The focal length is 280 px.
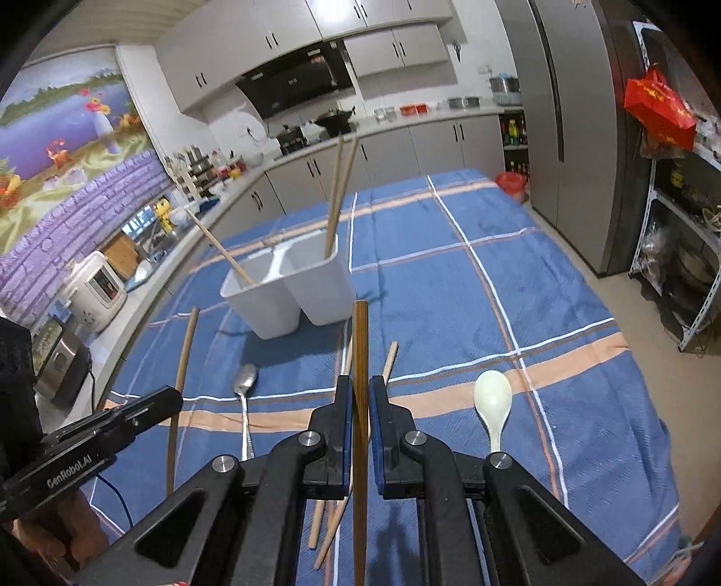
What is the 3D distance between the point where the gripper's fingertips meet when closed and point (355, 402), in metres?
0.013

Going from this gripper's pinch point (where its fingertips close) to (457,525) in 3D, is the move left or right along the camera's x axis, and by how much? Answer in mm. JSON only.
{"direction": "right", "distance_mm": 21}

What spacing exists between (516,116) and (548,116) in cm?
77.3

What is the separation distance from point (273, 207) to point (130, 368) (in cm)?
187.4

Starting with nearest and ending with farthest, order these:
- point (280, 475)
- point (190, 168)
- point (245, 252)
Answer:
point (280, 475)
point (245, 252)
point (190, 168)

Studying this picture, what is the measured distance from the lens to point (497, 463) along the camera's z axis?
0.063 meters

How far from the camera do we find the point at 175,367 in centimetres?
38.8

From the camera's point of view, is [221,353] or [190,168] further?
[190,168]

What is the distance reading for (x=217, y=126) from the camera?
2.046m

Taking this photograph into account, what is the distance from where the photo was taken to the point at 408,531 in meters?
0.160

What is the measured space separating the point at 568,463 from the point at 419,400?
0.151 meters

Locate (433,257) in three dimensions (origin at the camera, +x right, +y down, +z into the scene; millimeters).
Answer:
(111, -79, 382)

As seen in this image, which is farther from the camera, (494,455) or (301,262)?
(301,262)

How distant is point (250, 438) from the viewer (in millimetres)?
262

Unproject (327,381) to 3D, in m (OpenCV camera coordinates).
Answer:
(-0.031, 0.074, 0.289)

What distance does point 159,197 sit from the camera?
1.454 m

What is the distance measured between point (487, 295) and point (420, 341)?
3.97 inches

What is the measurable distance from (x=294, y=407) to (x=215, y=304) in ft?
1.017

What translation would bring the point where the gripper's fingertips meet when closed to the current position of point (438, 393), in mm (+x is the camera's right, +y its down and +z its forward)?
(75, 39, 110)

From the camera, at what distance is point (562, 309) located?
24.7 centimetres

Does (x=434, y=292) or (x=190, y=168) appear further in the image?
(x=190, y=168)

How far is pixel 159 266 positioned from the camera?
1000 mm

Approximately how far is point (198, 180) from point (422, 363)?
2.195m

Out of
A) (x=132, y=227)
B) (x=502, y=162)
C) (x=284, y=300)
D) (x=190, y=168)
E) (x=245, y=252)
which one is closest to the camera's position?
(x=284, y=300)

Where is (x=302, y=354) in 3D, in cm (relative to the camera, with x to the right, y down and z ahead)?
(-6.5, 5.1, 32.9)

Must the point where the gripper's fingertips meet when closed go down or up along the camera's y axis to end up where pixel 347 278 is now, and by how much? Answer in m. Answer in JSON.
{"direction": "up", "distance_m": 0.075}

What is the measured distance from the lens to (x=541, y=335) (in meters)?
0.238
